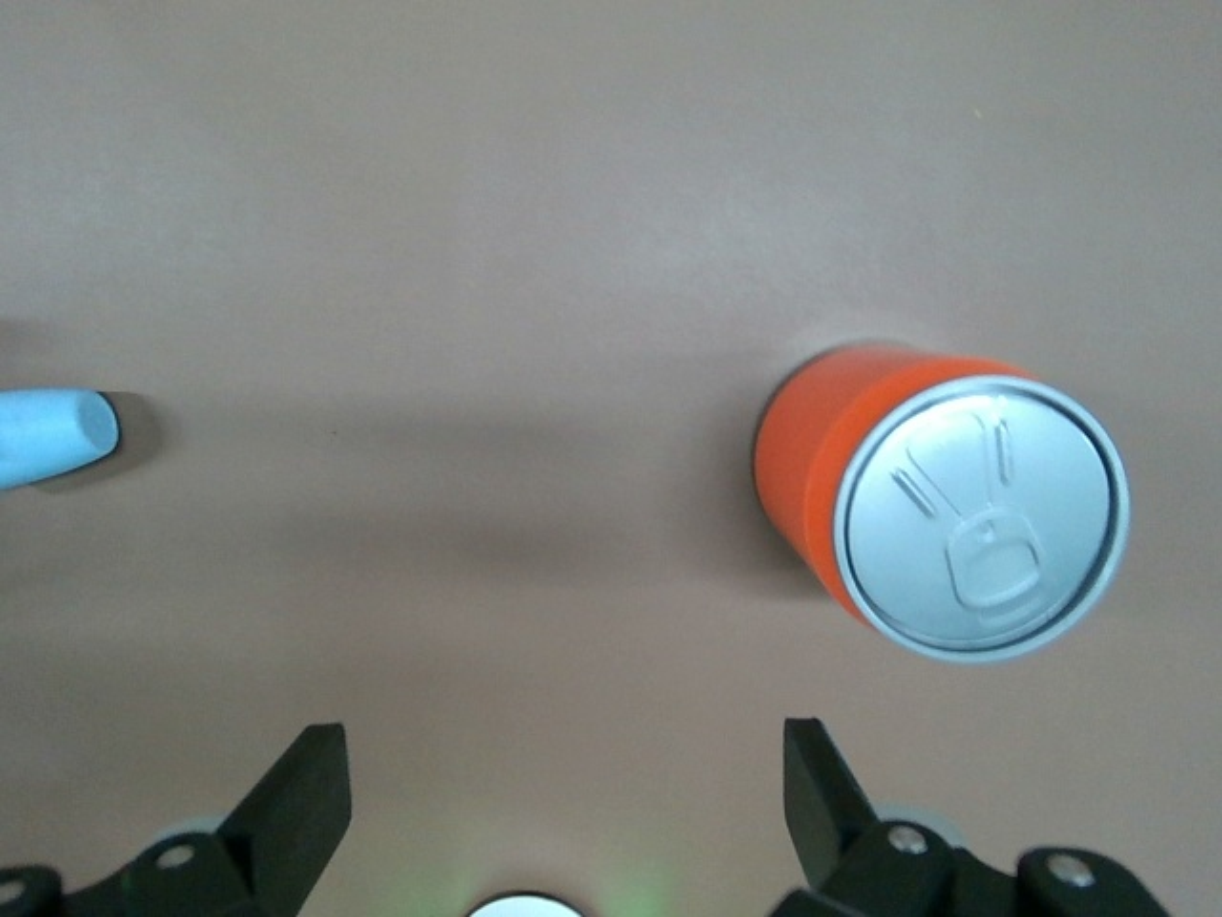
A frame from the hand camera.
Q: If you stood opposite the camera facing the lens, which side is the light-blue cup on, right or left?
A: Right.
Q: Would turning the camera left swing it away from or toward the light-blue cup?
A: Toward.
